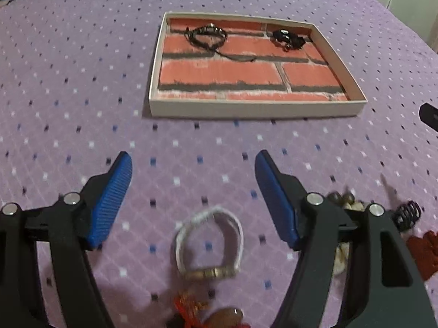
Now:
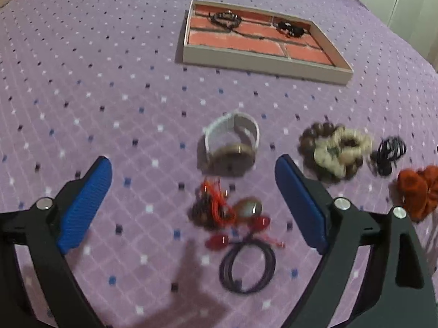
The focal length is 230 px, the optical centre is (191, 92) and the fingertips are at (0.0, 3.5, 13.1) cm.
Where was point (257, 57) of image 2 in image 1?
[245, 104]
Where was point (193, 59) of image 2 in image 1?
[164, 113]
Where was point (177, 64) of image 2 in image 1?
[145, 119]
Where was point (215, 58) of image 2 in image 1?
[192, 110]
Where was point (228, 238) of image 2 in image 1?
out of view
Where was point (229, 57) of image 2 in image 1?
[210, 108]
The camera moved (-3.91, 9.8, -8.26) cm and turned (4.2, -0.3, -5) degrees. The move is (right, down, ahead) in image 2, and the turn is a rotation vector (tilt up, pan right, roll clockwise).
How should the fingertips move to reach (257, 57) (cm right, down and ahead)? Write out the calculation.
Match in image 1: (245, 104)
Lens distortion: small
Without the rotation = (245, 104) rotated by (-4.2, 0.3, 5) degrees = (245, 126)
Parallax in y = 126 - 57 = 69 px
Pixels from centre = 126 - 92 = 34 px
Depth = (focal length * move down - pixels from centre * move ahead) / parallax = (230 * 9.8 - 34 * (-8.26)) / 69 = (2254 - (-280.84)) / 69 = 2534.84 / 69 = 36.7 cm
Right of the camera ~ 10.9 cm
Down from the camera ~ -5.8 cm
Offset = (right, down, depth) - fingertips = (10.9, -5.8, 36.7) - (0.0, 3.5, 13.1) = (10.9, -9.3, 23.6) cm
Between the fingers? no
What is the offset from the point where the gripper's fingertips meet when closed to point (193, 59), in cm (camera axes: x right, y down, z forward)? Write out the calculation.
Match in image 1: (164, 113)
Lens distortion: small
Without the rotation = (164, 113) rotated by (-4.2, 0.3, 5) degrees = (162, 128)
Parallax in y = 128 - 59 = 69 px
Pixels from centre = 128 - 92 = 36 px
Depth = (focal length * move down - pixels from centre * move ahead) / parallax = (230 * 9.8 - 36 * (-8.26)) / 69 = (2254 - (-297.36)) / 69 = 2551.36 / 69 = 37.0 cm
Right of the camera = (x - centre x) * depth / focal length = (193 - 191) * 37.0 / 230 = 0.3 cm
Down from the camera = (y - centre y) * depth / focal length = (59 - 92) * 37.0 / 230 = -5.3 cm
Offset = (right, down, depth) - fingertips = (0.3, -5.3, 37.0) - (0.0, 3.5, 13.1) = (0.3, -8.8, 23.9) cm
Between the fingers? no
